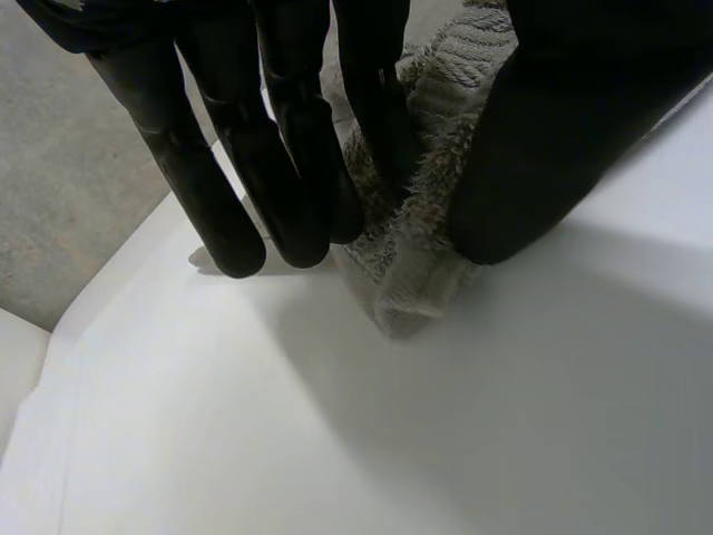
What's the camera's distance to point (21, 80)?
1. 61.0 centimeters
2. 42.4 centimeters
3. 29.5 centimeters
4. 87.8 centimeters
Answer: 2
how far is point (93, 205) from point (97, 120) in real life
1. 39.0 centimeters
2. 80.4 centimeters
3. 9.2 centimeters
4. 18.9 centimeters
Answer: 3
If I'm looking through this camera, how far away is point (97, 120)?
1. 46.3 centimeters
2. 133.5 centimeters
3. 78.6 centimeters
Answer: 1
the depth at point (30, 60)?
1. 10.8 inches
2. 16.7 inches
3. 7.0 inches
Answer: 2
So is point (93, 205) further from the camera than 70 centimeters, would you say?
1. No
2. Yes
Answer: 1
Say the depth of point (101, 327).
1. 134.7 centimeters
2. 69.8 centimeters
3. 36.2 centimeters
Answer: 3
